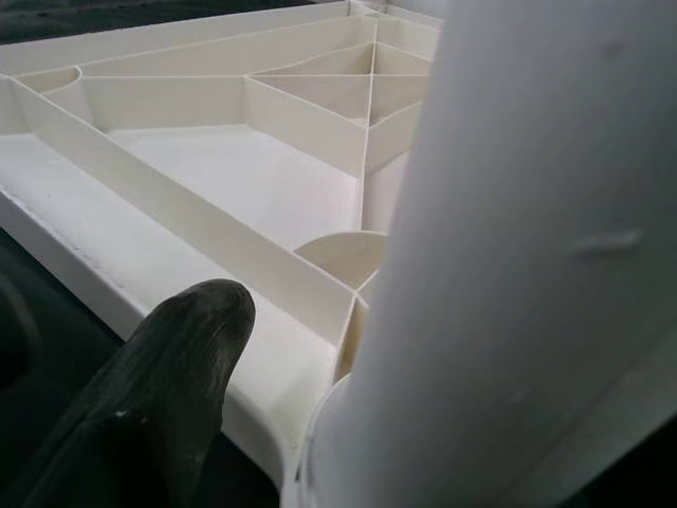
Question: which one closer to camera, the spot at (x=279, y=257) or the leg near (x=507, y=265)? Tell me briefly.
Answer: The leg near (x=507, y=265) is nearer.

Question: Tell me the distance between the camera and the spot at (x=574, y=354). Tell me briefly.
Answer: 0.072 metres.

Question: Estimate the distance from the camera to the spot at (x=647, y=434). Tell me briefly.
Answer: Its depth is about 0.076 metres.

